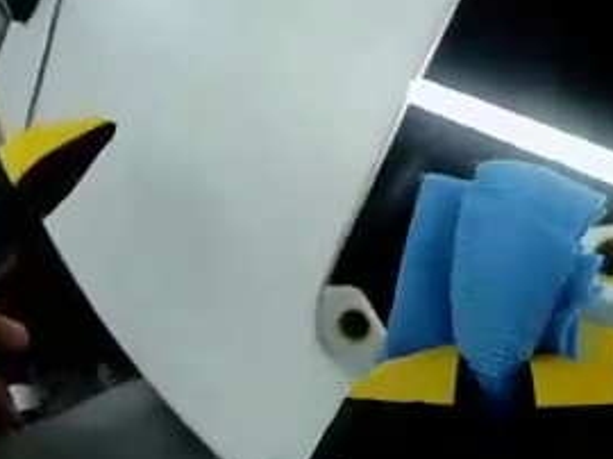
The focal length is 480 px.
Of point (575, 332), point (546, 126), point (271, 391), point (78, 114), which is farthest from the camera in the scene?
point (78, 114)

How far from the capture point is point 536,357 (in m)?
0.096

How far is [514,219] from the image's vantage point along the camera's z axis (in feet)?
0.331

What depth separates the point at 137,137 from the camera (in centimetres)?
25.2

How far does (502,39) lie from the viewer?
0.440 feet

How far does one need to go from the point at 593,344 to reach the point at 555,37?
0.307ft

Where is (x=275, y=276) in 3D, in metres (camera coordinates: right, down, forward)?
(-0.012, 0.018, 0.186)

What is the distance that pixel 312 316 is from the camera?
17.5 centimetres

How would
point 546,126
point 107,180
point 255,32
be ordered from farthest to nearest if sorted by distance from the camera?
1. point 107,180
2. point 255,32
3. point 546,126

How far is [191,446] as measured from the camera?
21.2 cm

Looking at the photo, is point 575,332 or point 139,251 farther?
point 139,251

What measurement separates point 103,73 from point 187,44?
0.091 m

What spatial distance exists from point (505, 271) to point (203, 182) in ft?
0.489

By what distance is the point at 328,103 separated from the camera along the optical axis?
0.585 feet

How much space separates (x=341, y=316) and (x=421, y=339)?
45 millimetres

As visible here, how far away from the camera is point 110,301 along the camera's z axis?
257mm

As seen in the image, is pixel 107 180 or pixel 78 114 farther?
pixel 78 114

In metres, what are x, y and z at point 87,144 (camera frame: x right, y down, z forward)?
(-0.089, -0.028, 0.174)

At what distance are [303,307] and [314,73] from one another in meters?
0.090

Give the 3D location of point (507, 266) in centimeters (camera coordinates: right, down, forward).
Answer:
(4.4, 0.9, 10.0)

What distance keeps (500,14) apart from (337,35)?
0.068 m

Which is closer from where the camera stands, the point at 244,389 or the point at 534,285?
the point at 534,285

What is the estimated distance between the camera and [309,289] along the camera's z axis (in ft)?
0.578
